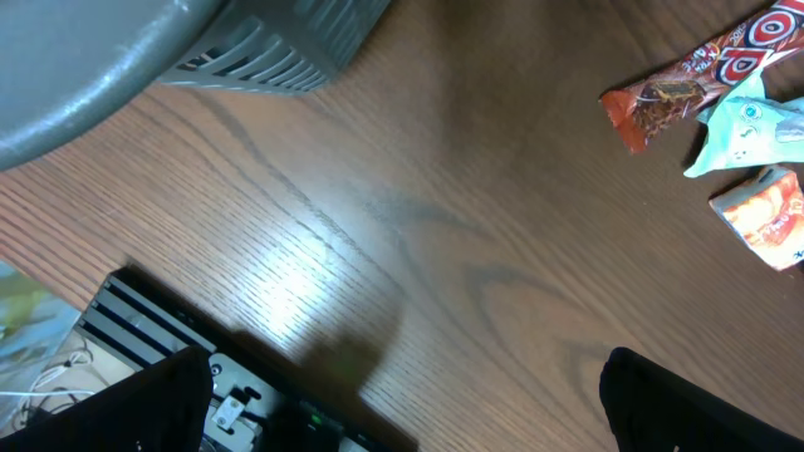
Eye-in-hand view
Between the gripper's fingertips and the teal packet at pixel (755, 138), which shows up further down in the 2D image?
The gripper's fingertips

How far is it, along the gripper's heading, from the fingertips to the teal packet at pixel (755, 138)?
Approximately 21.2 cm

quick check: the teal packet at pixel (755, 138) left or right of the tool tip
Right

